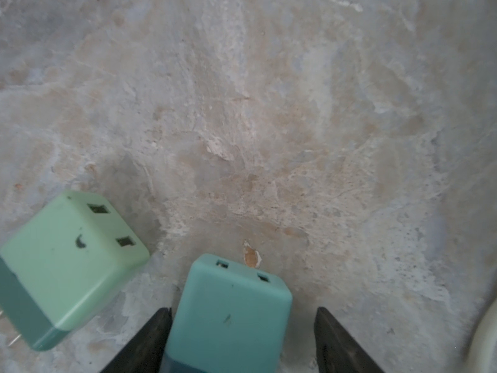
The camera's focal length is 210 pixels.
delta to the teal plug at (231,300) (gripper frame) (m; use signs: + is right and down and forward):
[0.00, -0.02, -0.01]
